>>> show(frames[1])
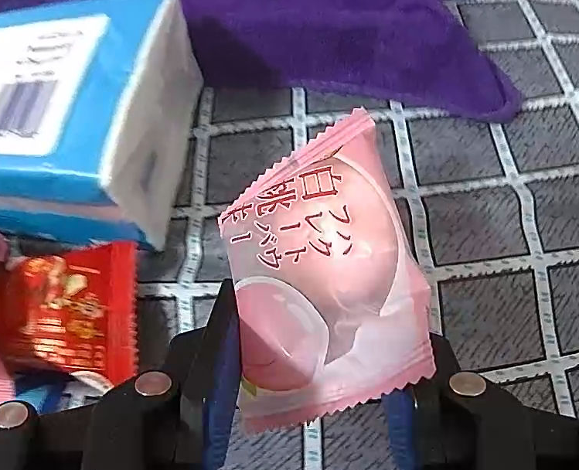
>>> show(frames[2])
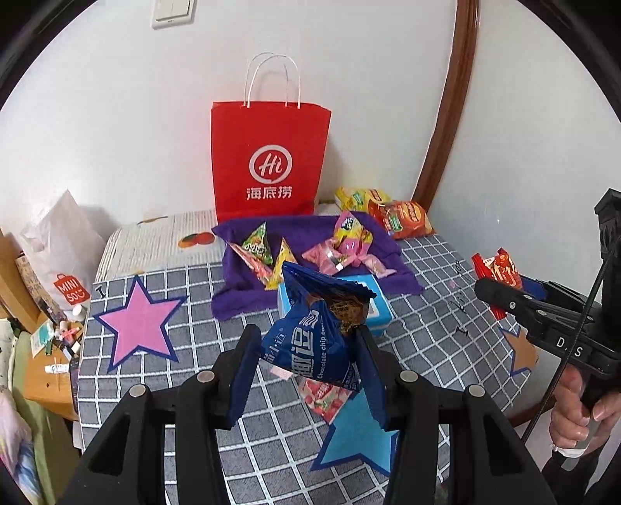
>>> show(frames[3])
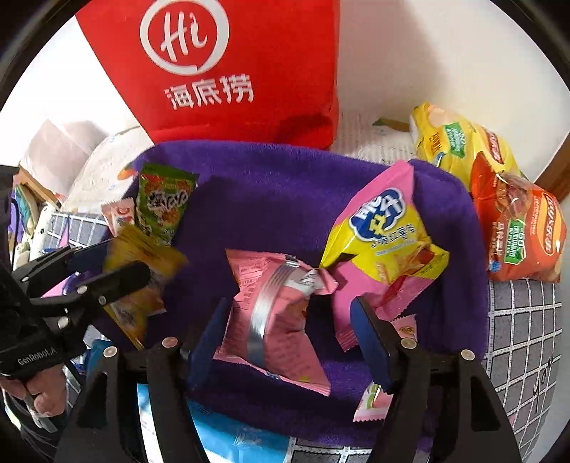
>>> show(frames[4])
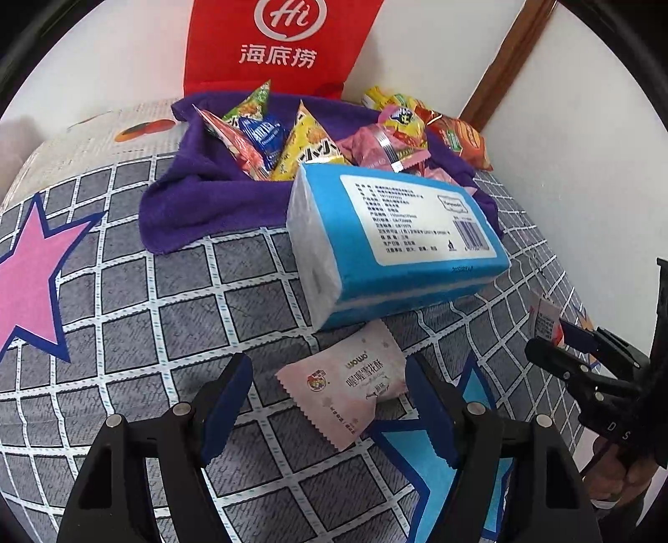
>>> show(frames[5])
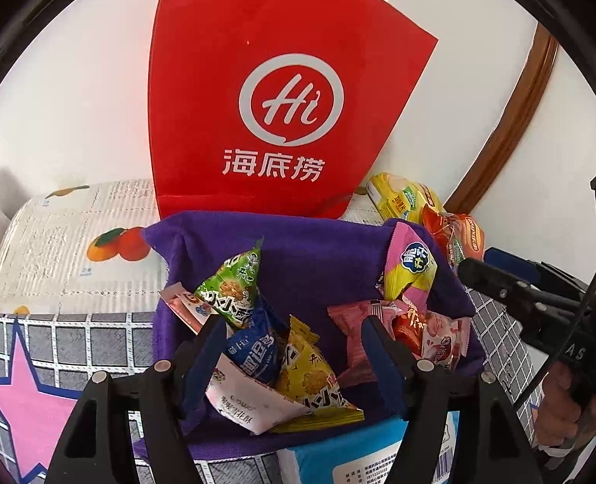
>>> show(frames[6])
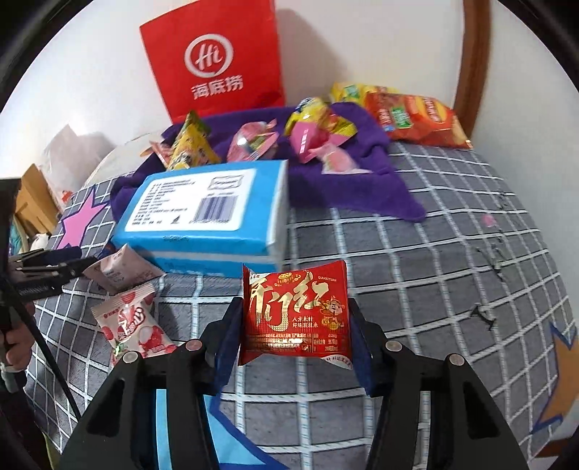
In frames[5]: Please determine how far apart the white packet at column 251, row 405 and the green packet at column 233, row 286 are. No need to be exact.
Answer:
approximately 3 in
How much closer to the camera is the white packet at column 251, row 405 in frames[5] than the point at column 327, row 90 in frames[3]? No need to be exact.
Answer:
1 in
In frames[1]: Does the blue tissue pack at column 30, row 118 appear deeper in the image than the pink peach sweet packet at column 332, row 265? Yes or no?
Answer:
yes
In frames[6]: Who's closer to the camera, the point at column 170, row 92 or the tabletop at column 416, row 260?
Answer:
the tabletop at column 416, row 260
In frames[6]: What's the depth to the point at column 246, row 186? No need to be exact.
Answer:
approximately 6 in
